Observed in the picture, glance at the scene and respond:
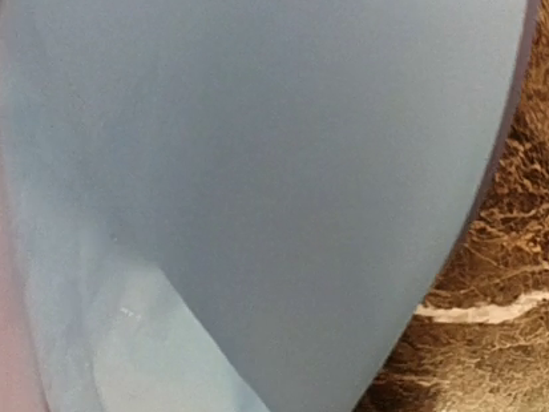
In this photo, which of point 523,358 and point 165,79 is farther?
point 523,358

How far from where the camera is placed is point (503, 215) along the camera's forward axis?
0.14 metres

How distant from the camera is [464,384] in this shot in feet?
0.52

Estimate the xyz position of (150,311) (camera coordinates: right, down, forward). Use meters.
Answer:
(-0.034, 0.029, 0.119)

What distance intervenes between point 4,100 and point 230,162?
8.8 centimetres

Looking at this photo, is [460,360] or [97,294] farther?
[460,360]

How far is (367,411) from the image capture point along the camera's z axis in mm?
171

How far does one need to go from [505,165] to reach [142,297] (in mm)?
123

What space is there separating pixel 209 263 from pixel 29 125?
0.250ft

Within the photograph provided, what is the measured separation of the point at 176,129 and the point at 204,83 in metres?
0.01

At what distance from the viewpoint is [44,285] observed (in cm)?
12.9

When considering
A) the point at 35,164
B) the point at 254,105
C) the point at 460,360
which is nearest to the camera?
the point at 254,105

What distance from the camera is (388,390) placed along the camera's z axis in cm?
16.7

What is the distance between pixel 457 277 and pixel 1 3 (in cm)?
18.9

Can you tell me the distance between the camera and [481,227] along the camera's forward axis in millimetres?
148

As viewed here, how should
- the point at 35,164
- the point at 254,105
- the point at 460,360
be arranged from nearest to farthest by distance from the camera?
the point at 254,105 → the point at 35,164 → the point at 460,360

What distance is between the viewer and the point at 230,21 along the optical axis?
0.11 metres

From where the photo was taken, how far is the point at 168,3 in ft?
0.38

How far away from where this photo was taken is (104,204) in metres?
0.12

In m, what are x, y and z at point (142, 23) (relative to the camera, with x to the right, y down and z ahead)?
(-0.038, -0.051, 0.118)

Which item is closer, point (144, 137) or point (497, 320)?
point (144, 137)

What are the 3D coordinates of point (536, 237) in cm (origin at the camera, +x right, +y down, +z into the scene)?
(9.2, 1.3, 14.3)

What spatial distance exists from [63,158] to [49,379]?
72mm
